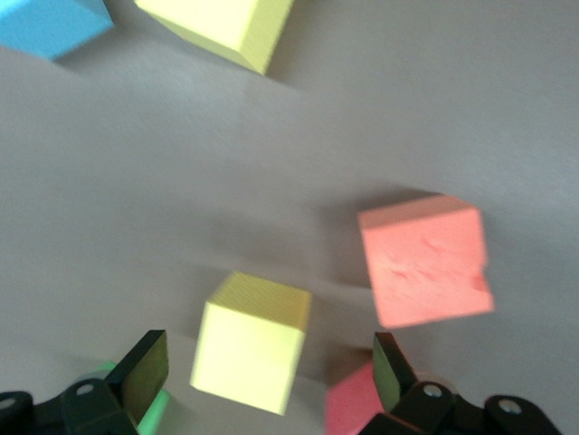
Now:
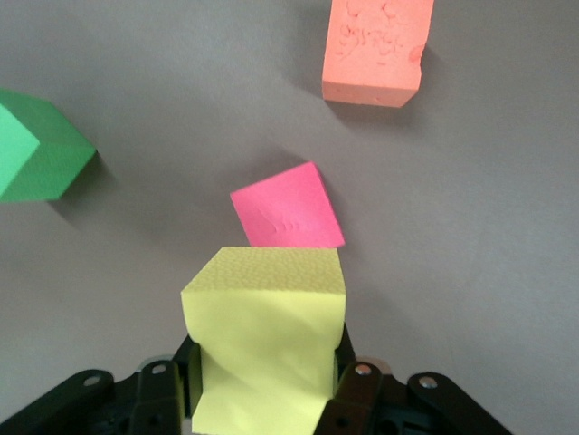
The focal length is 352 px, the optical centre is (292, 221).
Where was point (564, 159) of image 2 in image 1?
out of view
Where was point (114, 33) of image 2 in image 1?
[143, 284]
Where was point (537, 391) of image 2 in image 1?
out of view
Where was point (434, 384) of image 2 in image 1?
on the gripper
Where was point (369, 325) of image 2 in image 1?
out of view
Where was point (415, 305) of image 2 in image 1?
out of view
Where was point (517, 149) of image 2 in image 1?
out of view
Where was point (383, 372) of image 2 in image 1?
on the gripper
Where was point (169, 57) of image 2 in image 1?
[202, 290]
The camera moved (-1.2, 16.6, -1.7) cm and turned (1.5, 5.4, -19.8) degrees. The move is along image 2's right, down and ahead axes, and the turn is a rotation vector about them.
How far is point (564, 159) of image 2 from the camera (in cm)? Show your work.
Match in image 1: out of view, so can't triangulate
Estimated depth ≈ 27.0 cm
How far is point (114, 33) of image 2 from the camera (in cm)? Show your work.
Match in image 1: (143, 284)
Lens distortion: small
Without the rotation = (143, 284) rotated by (-1.5, -5.4, 19.8) degrees = (87, 234)
Disparity in y = 234 - 33 = 201 px
Pixels from centre = 234 - 221 = 13 px
Depth = (focal length · move down - pixels from centre · move ahead) / disparity = (352 · 16.6 - 13 · (-1.7)) / 201 = (5843.2 - (-22.1)) / 201 = 5865.3 / 201 = 29.2 cm
